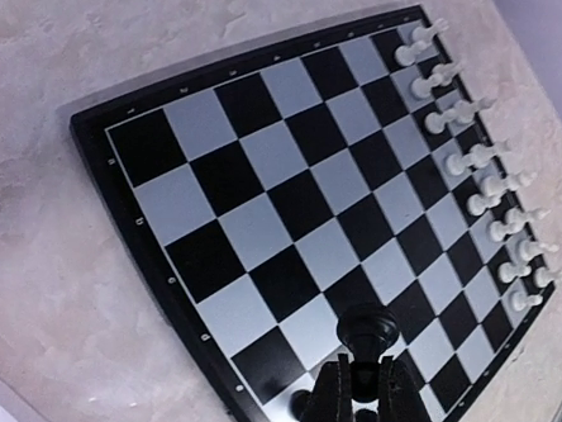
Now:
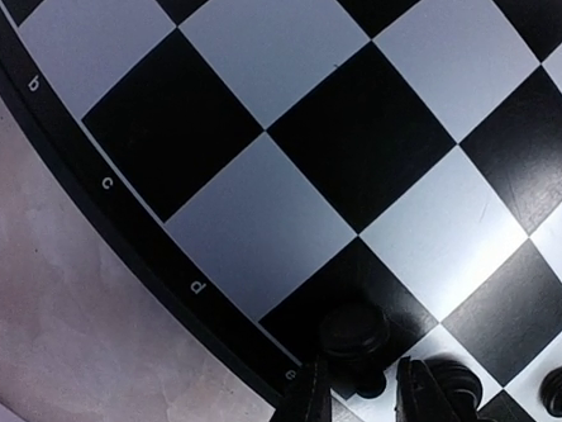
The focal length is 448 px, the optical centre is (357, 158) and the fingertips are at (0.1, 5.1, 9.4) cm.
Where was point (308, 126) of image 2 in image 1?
[264, 274]
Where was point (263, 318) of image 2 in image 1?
[232, 357]
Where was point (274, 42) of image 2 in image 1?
[255, 235]
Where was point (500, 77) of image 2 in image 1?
[342, 267]
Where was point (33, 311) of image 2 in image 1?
[80, 343]
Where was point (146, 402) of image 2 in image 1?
[140, 410]
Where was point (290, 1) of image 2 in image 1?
[264, 219]
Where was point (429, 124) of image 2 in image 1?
[311, 282]
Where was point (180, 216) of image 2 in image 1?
[204, 303]
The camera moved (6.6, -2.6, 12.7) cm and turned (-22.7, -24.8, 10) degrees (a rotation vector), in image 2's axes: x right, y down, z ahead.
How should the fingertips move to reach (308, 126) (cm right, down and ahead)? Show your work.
Same point in image 1: (264, 274)
Lens distortion: small
With the camera's turn undone = (264, 274) rotated by (22.7, 24.8, -10) degrees = (468, 89)
Disparity in x = 468 - 308 = 160 px
Pixels from centre = 468 - 357 = 111 px
Depth = (focal length * move right - pixels from centre * move ahead) / disparity = (448 * 6.6 - 111 * 12.7) / 160 = (2956.8 - 1409.7) / 160 = 1547.1 / 160 = 9.7 cm
Right of the camera = (x - centre x) * depth / focal length = (308 - 357) * 9.7 / 448 = -1.1 cm
Down from the camera = (y - centre y) * depth / focal length = (126 - 158) * 9.7 / 448 = -0.7 cm
From the fingertips = (right, down, depth) - fingertips = (-1.1, -0.7, 9.7) - (0.1, 5.1, 9.4) = (-1.2, -5.8, 0.3) cm
If I closed now, would that point be between the fingertips? no
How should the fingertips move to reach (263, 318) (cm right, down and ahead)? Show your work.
Same point in image 1: (232, 357)
Lens distortion: noticeable, but triangulation still works here
With the camera's turn undone = (232, 357) rotated by (22.7, 24.8, -10) degrees = (451, 165)
Disparity in x = 451 - 263 = 188 px
Pixels from centre = 451 - 357 = 94 px
Depth = (focal length * move right - pixels from centre * move ahead) / disparity = (448 * 6.6 - 94 * 12.7) / 188 = (2956.8 - 1193.8) / 188 = 1763 / 188 = 9.4 cm
Right of the camera: about -2.1 cm
Down from the camera: about 3.6 cm
From the fingertips = (right, down, depth) - fingertips = (-2.1, 3.6, 9.4) - (0.1, 5.1, 9.4) = (-2.2, -1.5, 0.0) cm
If I closed now, would that point be between the fingertips? maybe
